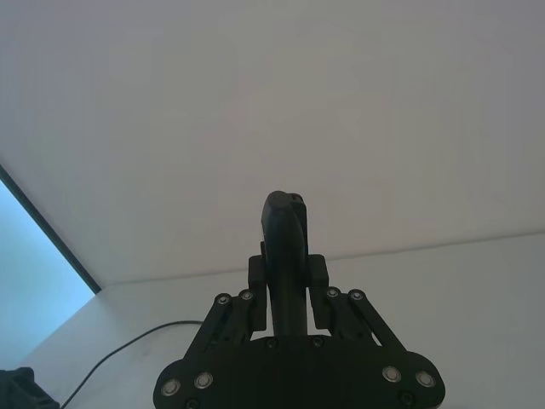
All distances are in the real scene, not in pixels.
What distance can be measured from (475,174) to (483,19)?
0.624ft

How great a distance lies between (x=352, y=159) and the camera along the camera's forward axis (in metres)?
0.494

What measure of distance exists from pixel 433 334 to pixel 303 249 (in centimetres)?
29.9

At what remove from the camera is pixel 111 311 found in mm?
683

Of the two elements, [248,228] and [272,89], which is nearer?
[272,89]

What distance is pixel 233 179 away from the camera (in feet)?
1.897

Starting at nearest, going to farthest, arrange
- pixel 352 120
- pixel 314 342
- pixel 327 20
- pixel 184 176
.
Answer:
1. pixel 314 342
2. pixel 327 20
3. pixel 352 120
4. pixel 184 176

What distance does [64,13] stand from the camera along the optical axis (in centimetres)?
50.3

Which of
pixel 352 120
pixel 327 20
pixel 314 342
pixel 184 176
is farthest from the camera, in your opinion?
pixel 184 176

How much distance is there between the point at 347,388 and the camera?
9.9 cm

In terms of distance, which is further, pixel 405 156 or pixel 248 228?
pixel 248 228

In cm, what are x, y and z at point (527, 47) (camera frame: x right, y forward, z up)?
(27.4, 35.9, 17.0)

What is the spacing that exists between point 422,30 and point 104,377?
0.640 metres

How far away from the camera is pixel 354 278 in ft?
1.693

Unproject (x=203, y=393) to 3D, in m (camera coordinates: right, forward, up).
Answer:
(-0.020, 0.095, -0.054)

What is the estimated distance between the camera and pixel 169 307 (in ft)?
2.013

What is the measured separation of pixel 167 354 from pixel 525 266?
497 millimetres

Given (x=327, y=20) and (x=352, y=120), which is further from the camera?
(x=352, y=120)

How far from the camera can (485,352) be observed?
326mm

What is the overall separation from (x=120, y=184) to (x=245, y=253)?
284mm

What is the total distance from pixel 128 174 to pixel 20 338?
602mm

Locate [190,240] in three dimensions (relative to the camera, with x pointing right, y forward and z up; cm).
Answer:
(-17.2, 68.9, -7.4)

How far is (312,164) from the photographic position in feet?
1.701
